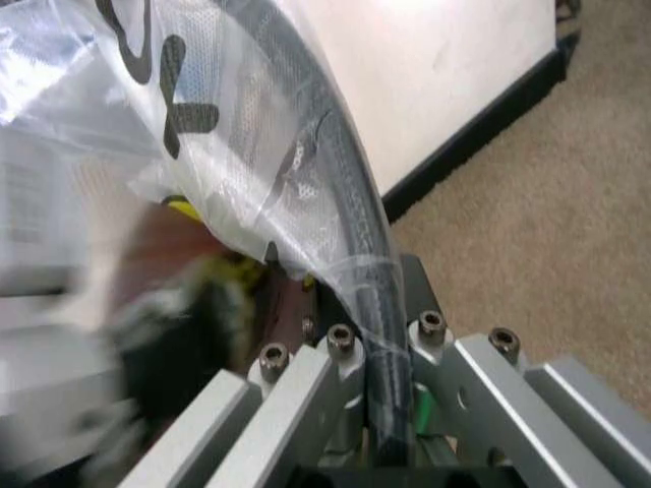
range to the spot at pixel column 250, row 123: 8.7 centimeters.
range to the spot at pixel column 361, row 387: 8.8 centimeters.
range to the spot at pixel column 172, row 85: 8.9 centimeters.
range to the spot at pixel column 472, row 219: 50.8 centimeters.
range to the spot at pixel column 462, row 330: 44.3 centimeters.
range to the spot at pixel column 257, row 180: 8.9 centimeters.
the spot at pixel column 399, row 121 depth (from camera): 49.5 centimeters.
